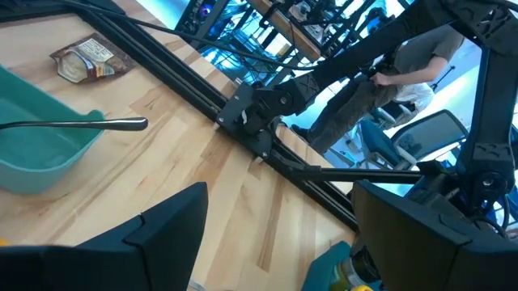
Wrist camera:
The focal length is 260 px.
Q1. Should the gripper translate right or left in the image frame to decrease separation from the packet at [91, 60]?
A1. left

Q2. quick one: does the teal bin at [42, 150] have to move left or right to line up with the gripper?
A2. right

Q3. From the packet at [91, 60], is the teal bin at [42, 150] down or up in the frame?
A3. down

